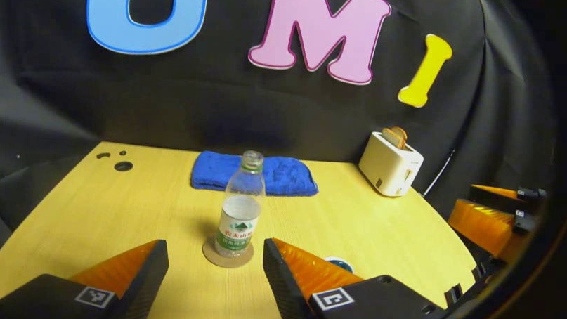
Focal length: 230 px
* **which nearer point <299, 78> or point <290, 10>:** Point <290, 10>
* **point <36, 211> vs point <354, 121> closest:** Point <36, 211>
* **point <226, 107> depth estimate:** 52.3 cm
* **point <150, 280> depth:** 9.1 cm
* **point <301, 145> depth from viewpoint:** 67.5 cm
